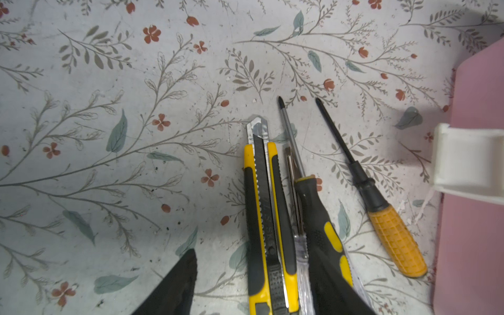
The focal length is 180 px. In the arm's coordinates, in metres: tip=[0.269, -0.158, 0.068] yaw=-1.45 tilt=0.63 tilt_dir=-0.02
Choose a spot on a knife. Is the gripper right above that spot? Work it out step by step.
Knife: pixel (260, 218)
Spot straight below the gripper: (243, 232)
Offset right in the picture ~ 0.013 m
Offset up in the picture ~ 0.013 m
Picture right, in the arm's axes = (cos(yaw), sin(yaw)) = (cos(-1.45), sin(-1.45)) = (0.121, -0.993)
Picture up, in the arm's axes = (-sin(yaw), cos(yaw)) = (0.993, 0.121)
Move = offset right * picture right + offset up * picture up = 0.013 * (0.121, -0.993) + 0.013 * (0.993, 0.121) = (0.014, -0.011) m
Target = tip + move = (0.269, -0.158) + (0.014, -0.011) = (0.283, -0.169) m
Length of the move = sqrt(0.014**2 + (-0.011)**2) = 0.018 m
Lined up (within 0.02 m)? 0.018 < 0.02, so yes
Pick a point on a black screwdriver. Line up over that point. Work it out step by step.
Black screwdriver: pixel (321, 231)
Spot straight below the gripper: (243, 232)
Offset right in the picture ~ 0.055 m
Offset up in the picture ~ 0.005 m
Picture right, in the arm's axes = (cos(yaw), sin(yaw)) = (cos(-1.45), sin(-1.45)) = (0.121, -0.993)
Picture up, in the arm's axes = (-sin(yaw), cos(yaw)) = (0.993, 0.121)
Move = offset right * picture right + offset up * picture up = 0.055 * (0.121, -0.993) + 0.005 * (0.993, 0.121) = (0.012, -0.054) m
Target = tip + move = (0.269, -0.158) + (0.012, -0.054) = (0.281, -0.212) m
Length of the move = sqrt(0.012**2 + (-0.054)**2) = 0.055 m
Already lined up (within 0.02 m)? 0.055 >= 0.02, so no
